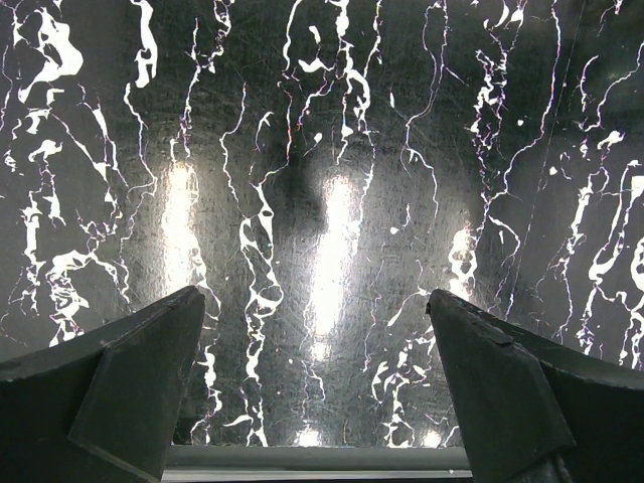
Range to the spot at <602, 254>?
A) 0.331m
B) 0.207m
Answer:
A) 0.331m
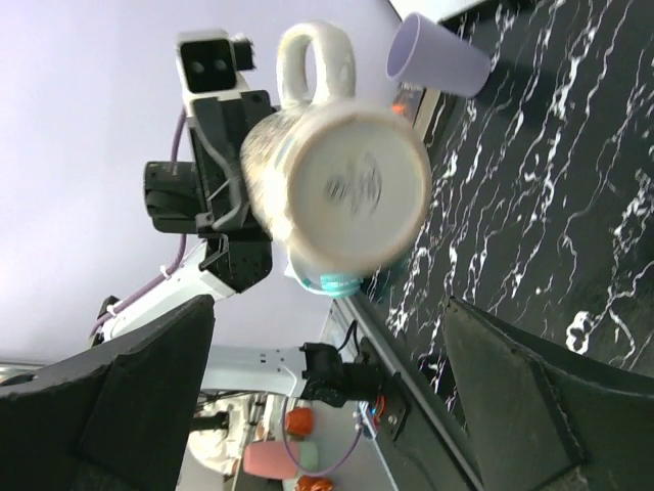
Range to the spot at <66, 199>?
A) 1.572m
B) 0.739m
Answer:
B) 0.739m
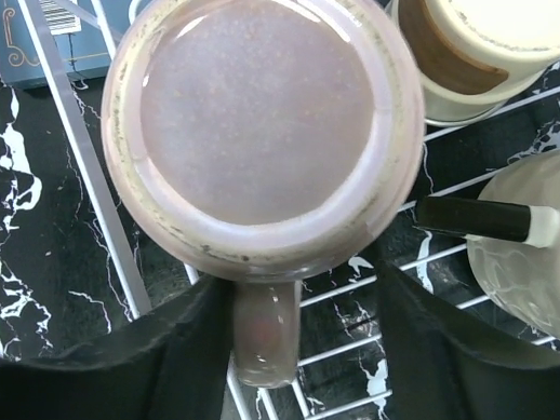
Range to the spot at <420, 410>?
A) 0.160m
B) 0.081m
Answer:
B) 0.081m
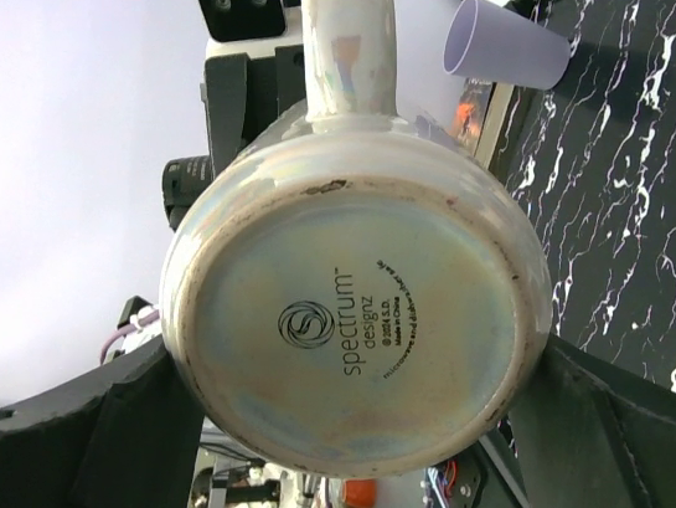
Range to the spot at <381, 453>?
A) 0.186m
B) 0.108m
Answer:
B) 0.108m
